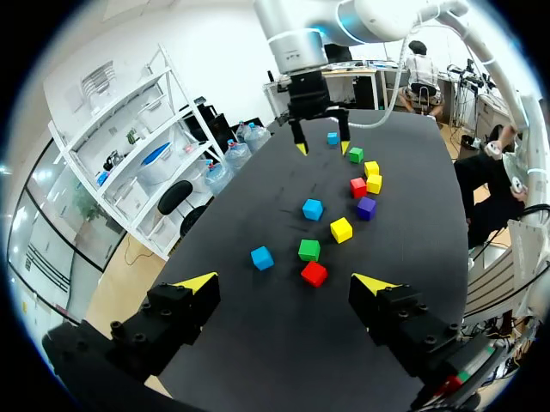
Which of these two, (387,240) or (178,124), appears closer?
(387,240)

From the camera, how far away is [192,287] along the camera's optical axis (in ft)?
0.262

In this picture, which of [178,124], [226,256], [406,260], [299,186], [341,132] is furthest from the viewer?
[178,124]

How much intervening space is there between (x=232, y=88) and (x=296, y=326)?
113.47 inches

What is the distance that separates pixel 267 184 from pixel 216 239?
20.7 cm

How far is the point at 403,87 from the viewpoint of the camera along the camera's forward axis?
4.829 ft

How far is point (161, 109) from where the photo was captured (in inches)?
42.51

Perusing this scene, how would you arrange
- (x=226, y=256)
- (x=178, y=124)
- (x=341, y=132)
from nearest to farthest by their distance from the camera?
(x=341, y=132) < (x=226, y=256) < (x=178, y=124)

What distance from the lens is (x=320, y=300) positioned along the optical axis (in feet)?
0.871

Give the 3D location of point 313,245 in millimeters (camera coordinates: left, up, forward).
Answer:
(-52, -62, 308)

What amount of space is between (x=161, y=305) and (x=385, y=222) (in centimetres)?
36.4

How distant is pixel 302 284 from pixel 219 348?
0.662 feet

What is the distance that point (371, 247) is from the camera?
0.973ft

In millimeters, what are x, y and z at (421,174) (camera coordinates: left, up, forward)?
(-353, 91, 358)

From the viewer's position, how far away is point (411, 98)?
1438 millimetres

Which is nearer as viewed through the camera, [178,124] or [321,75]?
[321,75]

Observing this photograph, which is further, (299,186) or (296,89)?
(299,186)

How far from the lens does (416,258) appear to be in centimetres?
24.7

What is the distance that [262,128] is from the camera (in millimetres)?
1902

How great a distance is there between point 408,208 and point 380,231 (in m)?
0.091

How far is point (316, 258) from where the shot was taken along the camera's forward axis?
0.303 metres

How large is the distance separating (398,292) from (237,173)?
0.610 metres

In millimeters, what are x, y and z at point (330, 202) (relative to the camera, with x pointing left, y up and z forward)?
(-105, 16, 396)
